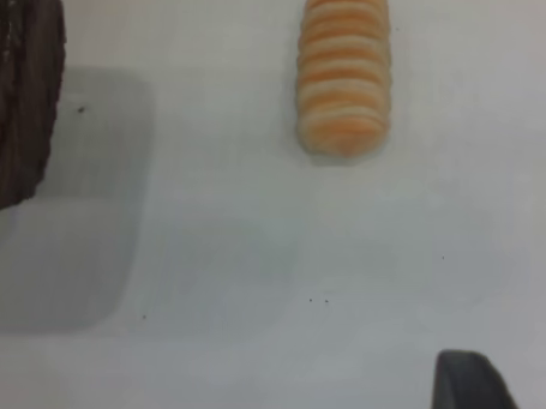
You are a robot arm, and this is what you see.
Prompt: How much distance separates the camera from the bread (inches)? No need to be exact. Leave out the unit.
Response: 19

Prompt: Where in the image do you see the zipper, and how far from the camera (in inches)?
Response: No zipper in view

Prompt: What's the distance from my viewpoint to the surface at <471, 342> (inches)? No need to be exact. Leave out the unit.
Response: 17

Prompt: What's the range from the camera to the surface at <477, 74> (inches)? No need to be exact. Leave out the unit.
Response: 21

